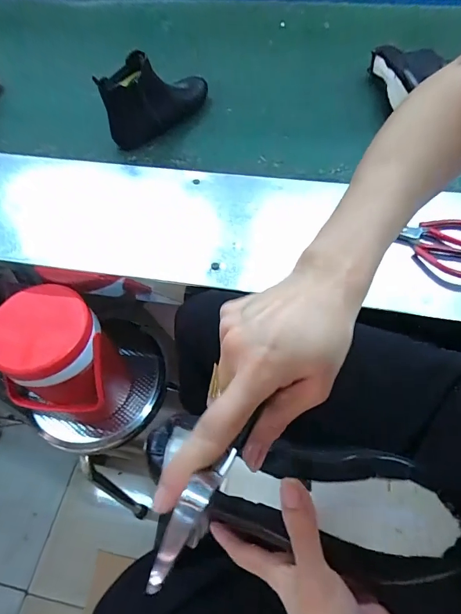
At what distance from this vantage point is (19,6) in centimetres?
112.8

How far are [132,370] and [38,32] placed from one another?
108.6cm

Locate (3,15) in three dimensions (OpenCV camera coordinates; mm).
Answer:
(-638, -819, 1098)

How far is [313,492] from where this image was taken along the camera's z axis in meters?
0.28

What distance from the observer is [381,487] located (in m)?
0.28

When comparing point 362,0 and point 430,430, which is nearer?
point 430,430

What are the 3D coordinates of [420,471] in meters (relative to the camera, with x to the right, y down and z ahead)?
(0.197, 0.171, 0.407)

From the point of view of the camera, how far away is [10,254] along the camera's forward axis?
60.5cm

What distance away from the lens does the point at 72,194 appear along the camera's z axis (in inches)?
25.60

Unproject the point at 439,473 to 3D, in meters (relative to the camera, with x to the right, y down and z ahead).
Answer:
(0.215, 0.171, 0.403)

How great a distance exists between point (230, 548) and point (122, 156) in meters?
0.68

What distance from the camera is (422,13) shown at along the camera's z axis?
3.549 feet

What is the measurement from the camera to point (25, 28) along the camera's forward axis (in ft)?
3.74

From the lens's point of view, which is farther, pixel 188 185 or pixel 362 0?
pixel 362 0

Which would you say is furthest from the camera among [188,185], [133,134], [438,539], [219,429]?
[133,134]

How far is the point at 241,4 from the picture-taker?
104.9 centimetres

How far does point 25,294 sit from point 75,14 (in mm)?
1031

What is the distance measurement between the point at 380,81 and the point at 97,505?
1229 millimetres

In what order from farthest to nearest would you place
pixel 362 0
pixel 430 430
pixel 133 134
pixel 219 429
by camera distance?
pixel 362 0
pixel 133 134
pixel 430 430
pixel 219 429

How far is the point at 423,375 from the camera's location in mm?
436

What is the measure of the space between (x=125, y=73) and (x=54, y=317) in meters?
0.41

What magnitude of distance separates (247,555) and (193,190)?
0.50 m
